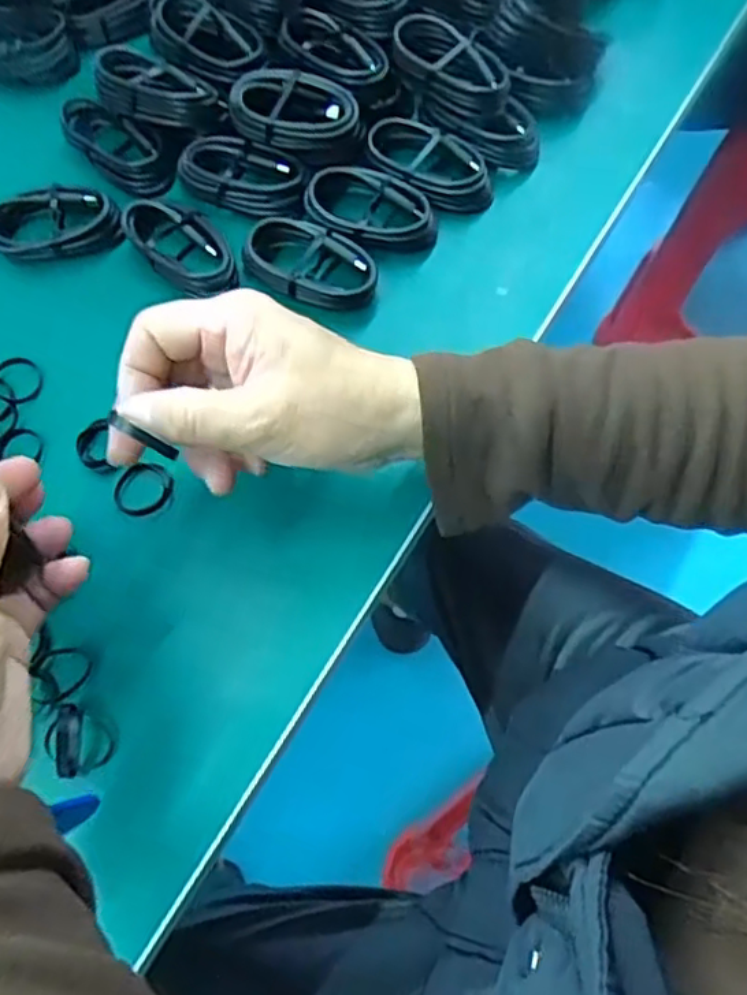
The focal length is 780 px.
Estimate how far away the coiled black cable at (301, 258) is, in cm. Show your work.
Edges: (248, 237), (375, 293)
Real span ≈ 7.3 cm
Apparent span = sqrt((375 - 248)^2 + (293 - 237)^2) = 139 px
Depth = focal length * real span / apparent span = 780 * 7.3 / 139 = 41.0 cm
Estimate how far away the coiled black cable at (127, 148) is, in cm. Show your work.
Edges: (61, 121), (175, 178)
Real span ≈ 7.3 cm
Apparent span = sqrt((175 - 61)^2 + (178 - 121)^2) = 127 px
Depth = focal length * real span / apparent span = 780 * 7.3 / 127 = 44.8 cm
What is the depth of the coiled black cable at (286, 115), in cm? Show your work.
Edges: (228, 98), (360, 124)
Real span ≈ 7.3 cm
Apparent span = sqrt((360 - 228)^2 + (124 - 98)^2) = 135 px
Depth = focal length * real span / apparent span = 780 * 7.3 / 135 = 42.2 cm
